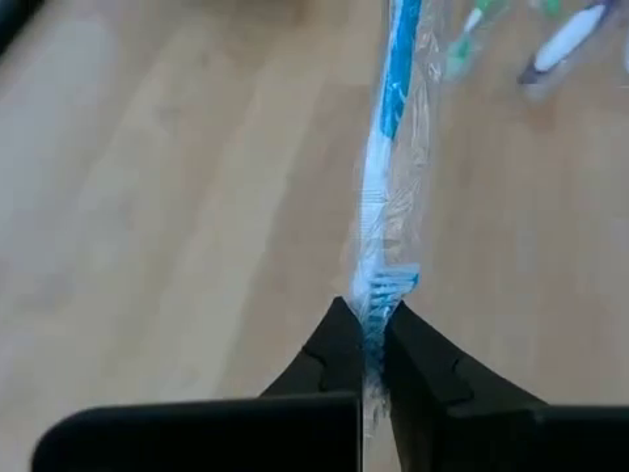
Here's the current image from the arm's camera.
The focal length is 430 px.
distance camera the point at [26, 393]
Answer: 23cm
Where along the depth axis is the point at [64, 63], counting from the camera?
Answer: 35cm
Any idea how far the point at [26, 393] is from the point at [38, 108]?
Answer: 22cm
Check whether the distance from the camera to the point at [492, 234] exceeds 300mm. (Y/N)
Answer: N
